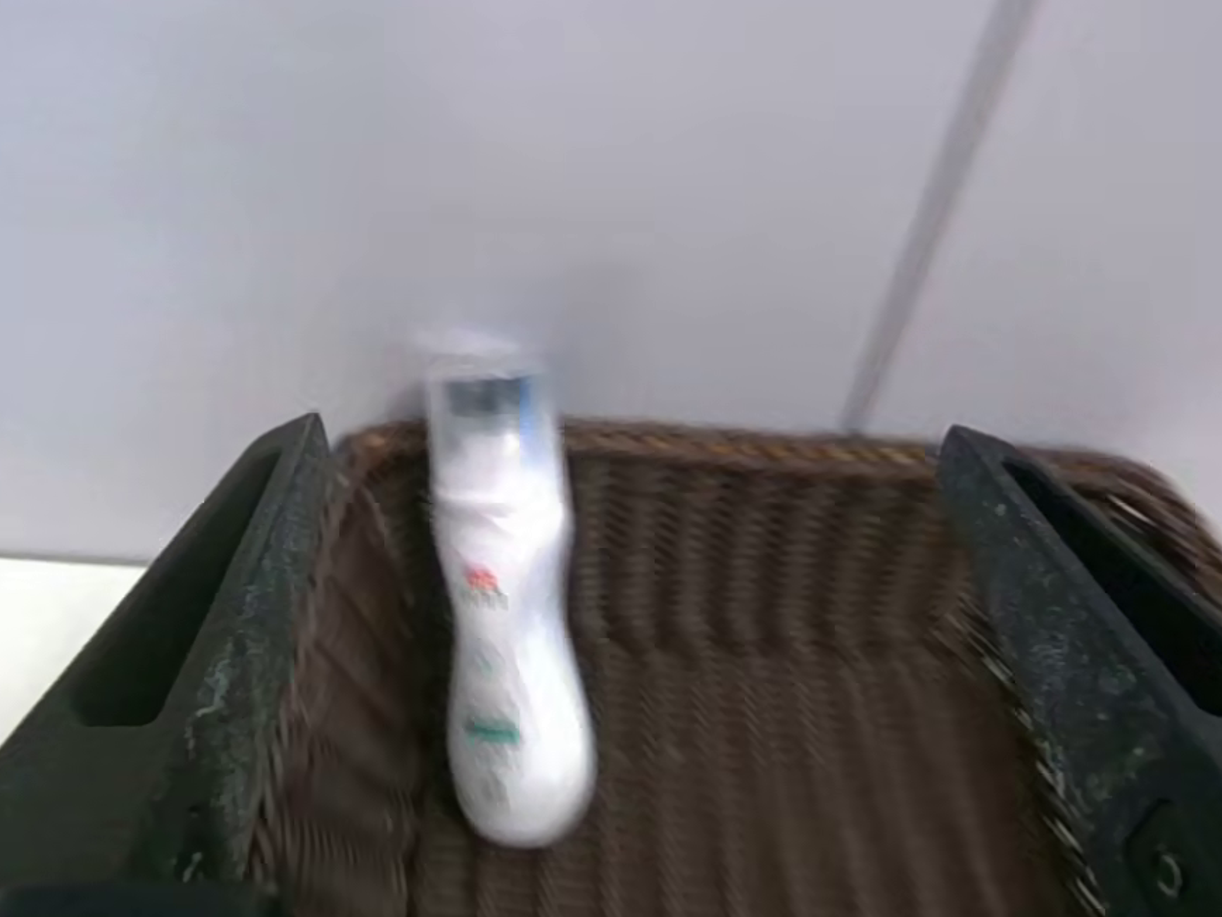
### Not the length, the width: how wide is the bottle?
Around 40 mm

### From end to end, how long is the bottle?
Around 173 mm

